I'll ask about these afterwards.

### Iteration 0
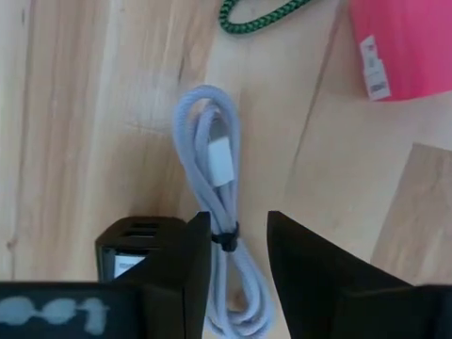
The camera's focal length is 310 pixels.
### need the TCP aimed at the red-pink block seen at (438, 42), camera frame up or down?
Up


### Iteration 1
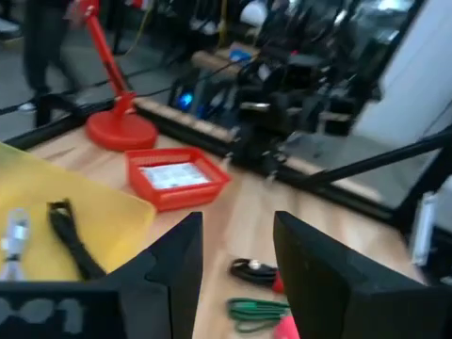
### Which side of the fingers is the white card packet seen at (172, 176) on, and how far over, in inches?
3.2 inches to the left

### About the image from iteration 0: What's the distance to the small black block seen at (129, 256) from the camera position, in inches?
4.4 inches

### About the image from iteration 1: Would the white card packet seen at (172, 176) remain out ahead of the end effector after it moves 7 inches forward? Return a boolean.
True

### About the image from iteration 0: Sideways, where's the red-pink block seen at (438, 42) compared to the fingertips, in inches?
2.1 inches to the right

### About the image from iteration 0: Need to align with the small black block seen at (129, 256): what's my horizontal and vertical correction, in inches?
1.6 inches to the left; 0.5 inches down

